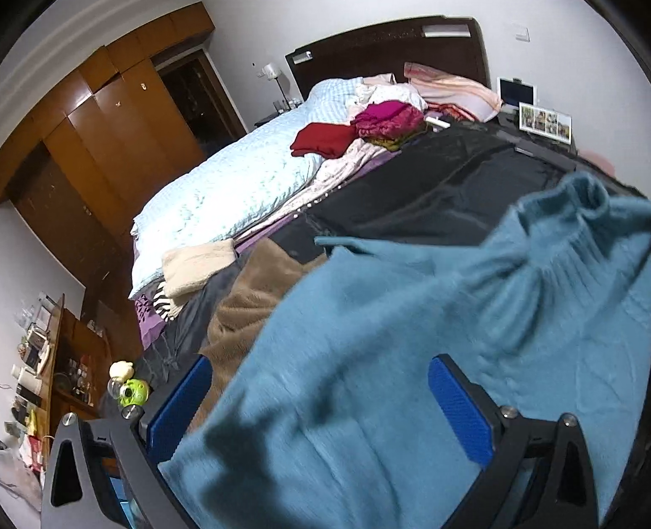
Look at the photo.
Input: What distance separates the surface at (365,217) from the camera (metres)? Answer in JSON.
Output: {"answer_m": 0.43}
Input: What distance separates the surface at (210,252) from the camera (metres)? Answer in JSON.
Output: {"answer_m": 0.69}
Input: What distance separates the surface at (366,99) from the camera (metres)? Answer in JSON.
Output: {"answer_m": 1.33}
